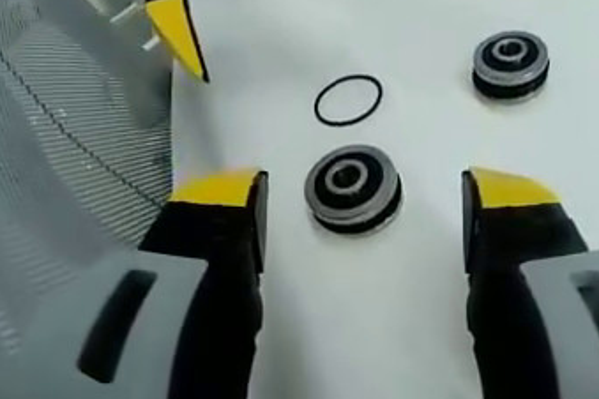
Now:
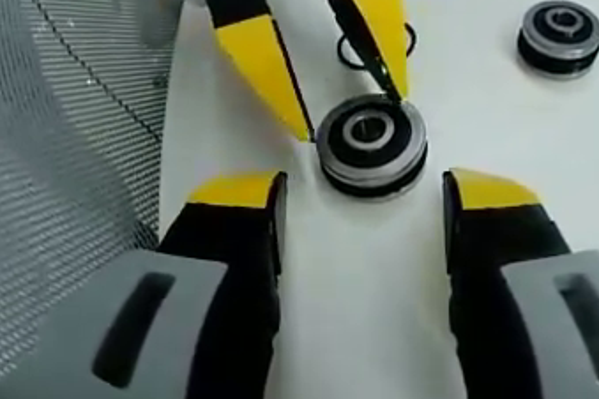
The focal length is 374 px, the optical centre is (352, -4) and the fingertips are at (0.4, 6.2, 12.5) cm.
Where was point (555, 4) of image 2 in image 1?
[501, 36]
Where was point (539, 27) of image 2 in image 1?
[488, 61]
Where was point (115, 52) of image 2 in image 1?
[114, 133]
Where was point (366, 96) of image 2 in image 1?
[342, 148]
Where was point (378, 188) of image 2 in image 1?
[361, 224]
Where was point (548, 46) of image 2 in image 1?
[499, 77]
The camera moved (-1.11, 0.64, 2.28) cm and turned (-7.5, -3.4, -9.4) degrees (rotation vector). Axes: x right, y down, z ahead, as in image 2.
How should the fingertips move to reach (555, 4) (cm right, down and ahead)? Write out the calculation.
Match in image 1: (501, 36)
Lens distortion: too large to triangulate
Estimated depth ~ 17.4 cm
Right of the camera ~ 10.5 cm
Down from the camera ~ 0.4 cm
From the fingertips = (right, down, depth) - fingertips = (10.5, 0.4, 17.4) - (0.4, 6.2, 12.5) = (10.1, -5.8, 4.9) cm
Between the fingers? no
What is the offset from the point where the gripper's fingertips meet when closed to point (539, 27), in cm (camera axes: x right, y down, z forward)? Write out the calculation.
Match in image 1: (488, 61)
Lens distortion: too large to triangulate
Estimated depth ~ 16.2 cm
Right of the camera ~ 8.9 cm
Down from the camera ~ 1.5 cm
From the fingertips = (right, down, depth) - fingertips = (8.9, 1.5, 16.2) - (0.4, 6.2, 12.5) = (8.5, -4.7, 3.7) cm
Between the fingers? no
